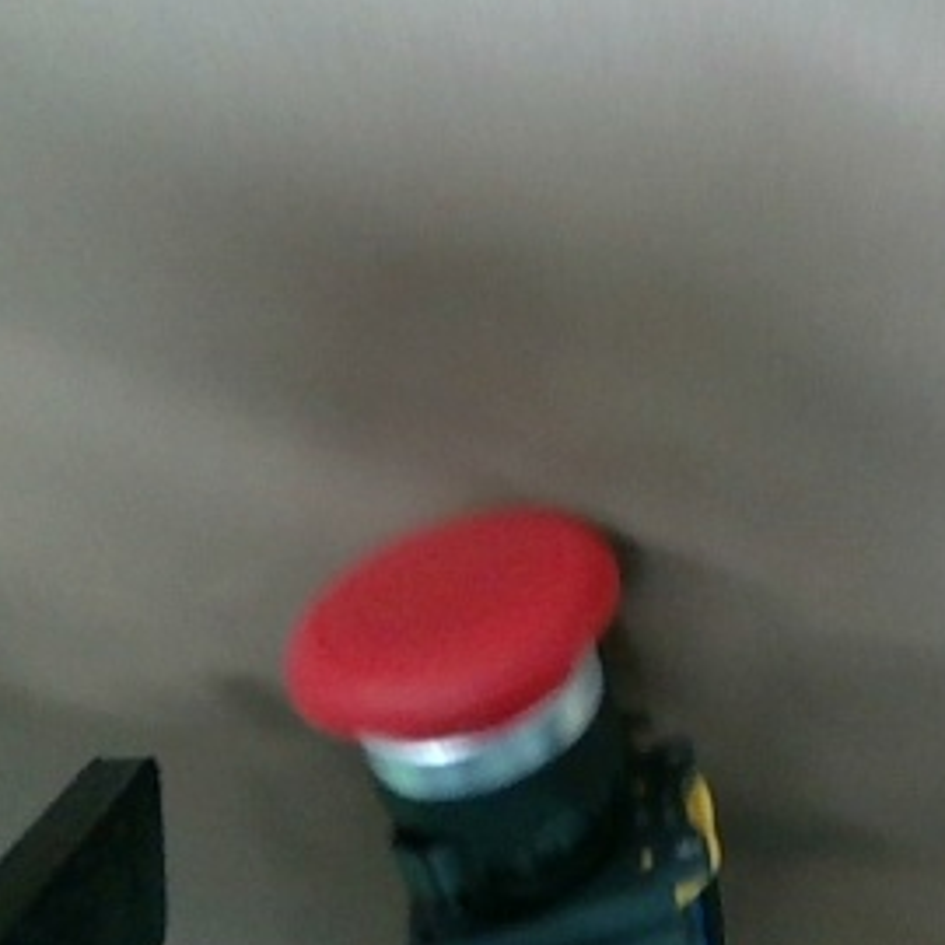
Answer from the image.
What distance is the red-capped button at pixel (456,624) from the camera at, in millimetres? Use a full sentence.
In this image, the depth of the red-capped button at pixel (456,624) is roughly 155 mm.
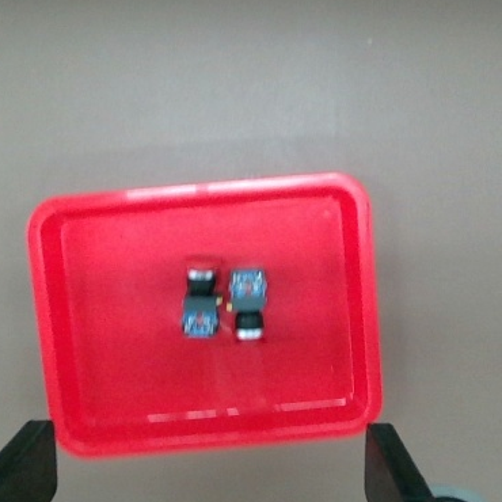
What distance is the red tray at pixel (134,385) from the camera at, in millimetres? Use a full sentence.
In this image, the depth of the red tray at pixel (134,385) is roughly 555 mm.
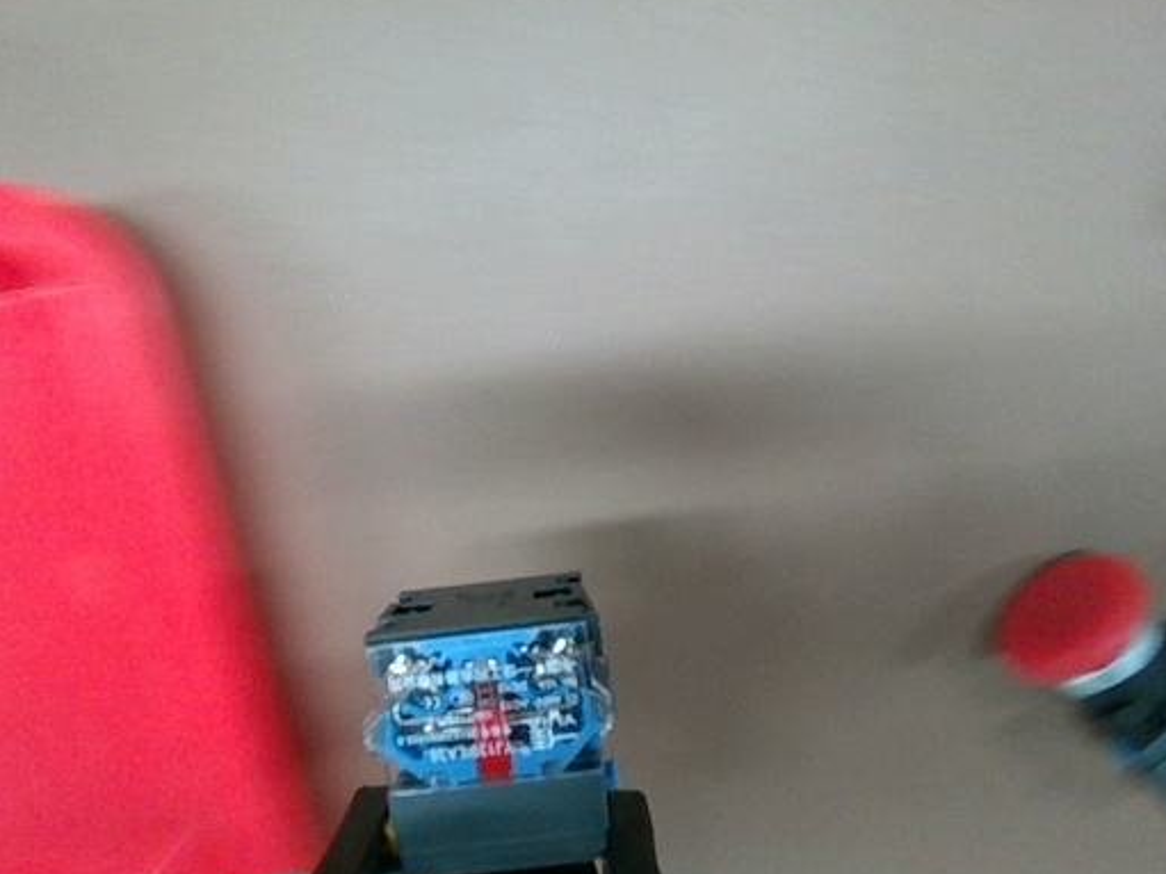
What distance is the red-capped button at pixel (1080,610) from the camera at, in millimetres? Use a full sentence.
In this image, the depth of the red-capped button at pixel (1080,610) is roughly 224 mm.
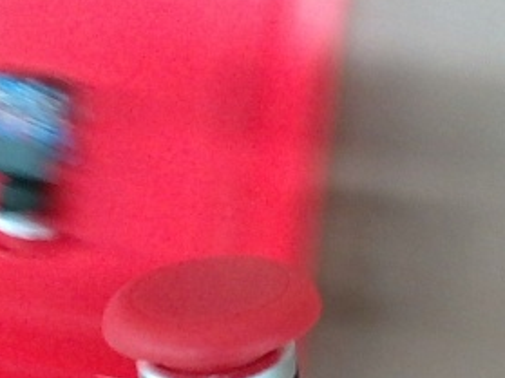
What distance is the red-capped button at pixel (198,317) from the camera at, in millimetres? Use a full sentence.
In this image, the depth of the red-capped button at pixel (198,317) is roughly 137 mm.
